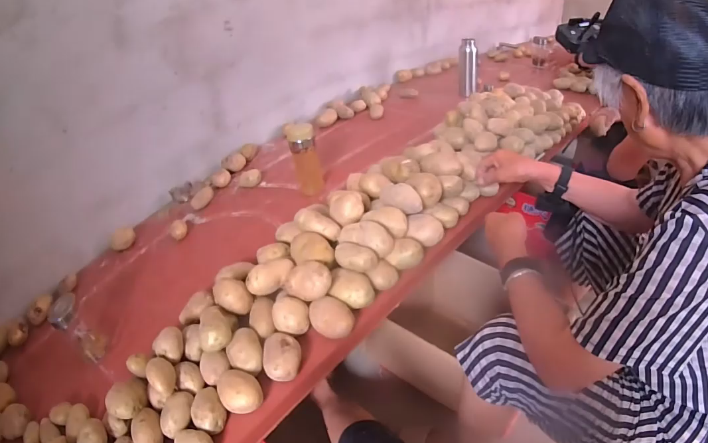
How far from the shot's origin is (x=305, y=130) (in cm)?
89.4

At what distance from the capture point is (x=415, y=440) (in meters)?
0.788

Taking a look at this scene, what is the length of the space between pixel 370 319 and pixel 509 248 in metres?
0.248

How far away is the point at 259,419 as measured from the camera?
533mm

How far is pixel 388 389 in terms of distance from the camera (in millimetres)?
950

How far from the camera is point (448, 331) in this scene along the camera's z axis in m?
1.059

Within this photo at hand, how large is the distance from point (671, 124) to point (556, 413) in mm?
414

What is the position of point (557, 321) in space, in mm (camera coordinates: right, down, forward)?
(260, 124, 468)

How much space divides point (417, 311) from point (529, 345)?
651 mm

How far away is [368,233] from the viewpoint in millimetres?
692

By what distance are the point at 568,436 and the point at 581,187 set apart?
469 millimetres

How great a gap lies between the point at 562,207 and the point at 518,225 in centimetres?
18.3

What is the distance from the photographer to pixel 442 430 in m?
0.778

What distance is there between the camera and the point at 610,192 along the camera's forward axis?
27.16 inches

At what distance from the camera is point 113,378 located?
61.6cm

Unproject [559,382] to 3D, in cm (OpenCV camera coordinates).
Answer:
(26.6, 20.4, 45.4)

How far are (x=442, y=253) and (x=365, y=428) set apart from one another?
356 mm

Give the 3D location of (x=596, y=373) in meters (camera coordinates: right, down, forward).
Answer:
(0.314, 0.191, 0.438)
